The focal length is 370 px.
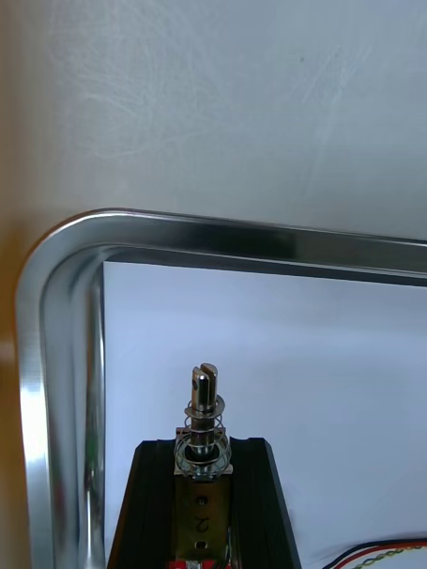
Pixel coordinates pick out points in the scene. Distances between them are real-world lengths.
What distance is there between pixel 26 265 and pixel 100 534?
6.35 inches

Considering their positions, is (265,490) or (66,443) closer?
(265,490)

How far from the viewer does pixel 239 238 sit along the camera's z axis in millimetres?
124

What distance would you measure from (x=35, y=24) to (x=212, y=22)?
0.205ft

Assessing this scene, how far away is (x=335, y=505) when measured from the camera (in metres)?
0.201

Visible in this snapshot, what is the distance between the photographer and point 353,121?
0.140m

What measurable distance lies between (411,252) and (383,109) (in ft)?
0.186

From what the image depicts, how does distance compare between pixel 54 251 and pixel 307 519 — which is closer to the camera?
pixel 54 251

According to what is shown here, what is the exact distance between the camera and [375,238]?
125 mm

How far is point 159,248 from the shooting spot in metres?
0.124

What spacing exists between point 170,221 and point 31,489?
5.06 inches

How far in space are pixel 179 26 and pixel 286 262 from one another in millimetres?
91

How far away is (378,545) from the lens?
21.2 centimetres

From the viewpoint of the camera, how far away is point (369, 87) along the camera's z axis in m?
0.136

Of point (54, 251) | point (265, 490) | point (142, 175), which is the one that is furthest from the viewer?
point (142, 175)

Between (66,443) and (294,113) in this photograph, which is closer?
(294,113)

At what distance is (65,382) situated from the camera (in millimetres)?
151

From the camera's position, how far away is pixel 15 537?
0.656 feet

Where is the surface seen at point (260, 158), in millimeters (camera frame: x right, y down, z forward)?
(18, -49, 142)

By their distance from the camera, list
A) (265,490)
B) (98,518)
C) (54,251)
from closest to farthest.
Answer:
1. (265,490)
2. (54,251)
3. (98,518)

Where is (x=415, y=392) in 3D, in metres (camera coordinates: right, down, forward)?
(0.097, 0.052, 0.179)

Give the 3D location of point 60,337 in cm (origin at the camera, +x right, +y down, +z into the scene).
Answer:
(-6.0, 2.1, 14.3)

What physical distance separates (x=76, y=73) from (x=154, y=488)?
0.137 meters
